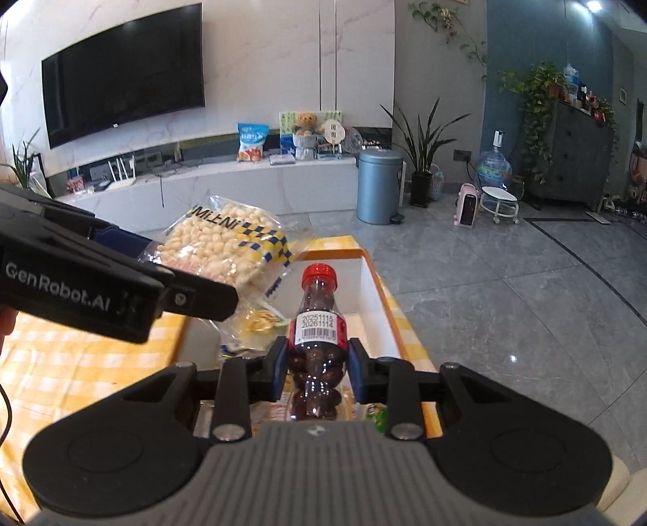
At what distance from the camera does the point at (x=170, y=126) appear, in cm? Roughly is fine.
About 157 centimetres.
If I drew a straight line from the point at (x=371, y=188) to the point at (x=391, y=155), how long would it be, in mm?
About 213 millimetres.
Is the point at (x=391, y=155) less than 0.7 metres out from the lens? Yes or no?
No.
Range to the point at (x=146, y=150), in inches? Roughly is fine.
About 64 inches.
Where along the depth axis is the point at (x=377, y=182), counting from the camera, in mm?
About 1557 millimetres.
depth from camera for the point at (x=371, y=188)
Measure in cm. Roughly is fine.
About 159 centimetres.
